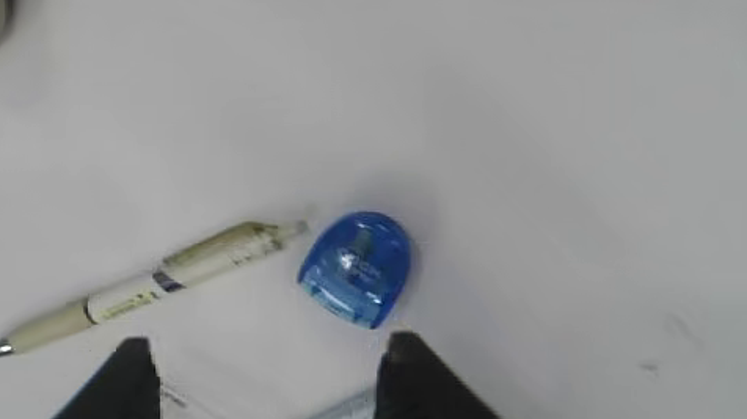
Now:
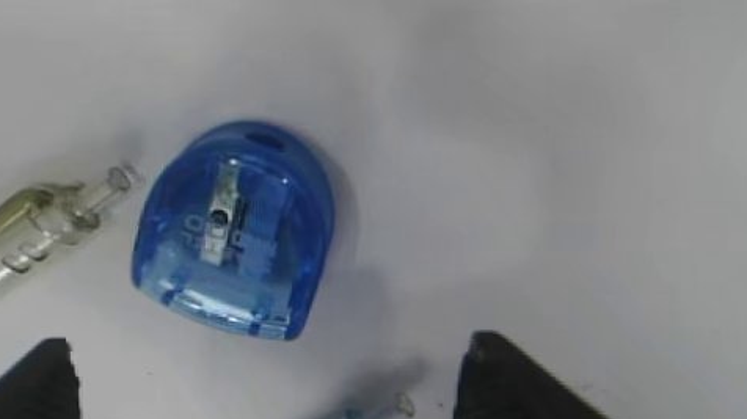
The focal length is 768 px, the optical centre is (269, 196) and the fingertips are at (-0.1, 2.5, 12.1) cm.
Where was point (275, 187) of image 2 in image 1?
[387, 244]
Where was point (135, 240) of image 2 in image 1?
[304, 258]
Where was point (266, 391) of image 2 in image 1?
[346, 364]
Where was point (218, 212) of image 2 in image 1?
[353, 251]
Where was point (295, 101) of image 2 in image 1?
[402, 207]
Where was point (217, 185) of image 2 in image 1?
[358, 236]
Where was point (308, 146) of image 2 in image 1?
[404, 231]
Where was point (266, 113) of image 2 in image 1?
[385, 212]
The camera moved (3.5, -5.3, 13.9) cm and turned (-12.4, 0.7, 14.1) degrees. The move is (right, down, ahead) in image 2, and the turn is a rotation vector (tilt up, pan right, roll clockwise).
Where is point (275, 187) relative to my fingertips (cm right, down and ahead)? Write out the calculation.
Match in image 1: (387, 244)
Lens distortion: small
With the camera's turn undone = (387, 244) rotated by (12.4, -0.7, -14.1) degrees = (367, 49)
Parallax in y = 49 - 187 = -138 px
Pixels from centre = 49 - 196 = -147 px
Depth = (focal length * move down - pixels from centre * move ahead) / parallax = (768 * (-5.3) - (-147) * 13.9) / (-138) = (-4070.4 - (-2043.3)) / (-138) = -2027.1 / (-138) = 14.7 cm
Right of the camera = (x - centre x) * depth / focal length = (275 - 269) * 14.7 / 768 = 0.1 cm
Down from the camera = (y - centre y) * depth / focal length = (187 - 196) * 14.7 / 768 = -0.2 cm
Offset = (right, down, depth) - fingertips = (0.1, -0.2, 14.7) - (-0.1, 2.5, 12.1) = (0.2, -2.7, 2.6) cm
Would the fingertips close on that exact spot? no
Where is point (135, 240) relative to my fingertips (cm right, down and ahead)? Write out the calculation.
Match in image 1: (304, 258)
Lens distortion: small
With the camera's turn undone = (304, 258) rotated by (12.4, -0.7, -14.1) degrees = (288, 83)
Parallax in y = 83 - 240 = -157 px
Pixels from centre = 83 - 196 = -113 px
Depth = (focal length * move down - pixels from centre * move ahead) / parallax = (768 * (-5.3) - (-113) * 13.9) / (-157) = (-4070.4 - (-1570.7)) / (-157) = -2499.7 / (-157) = 15.9 cm
Right of the camera = (x - centre x) * depth / focal length = (135 - 269) * 15.9 / 768 = -2.8 cm
Down from the camera = (y - centre y) * depth / focal length = (240 - 196) * 15.9 / 768 = 0.9 cm
Offset = (right, down, depth) - fingertips = (-2.8, 0.9, 15.9) - (-0.1, 2.5, 12.1) = (-2.7, -1.6, 3.8) cm
Would the fingertips close on that exact spot? no
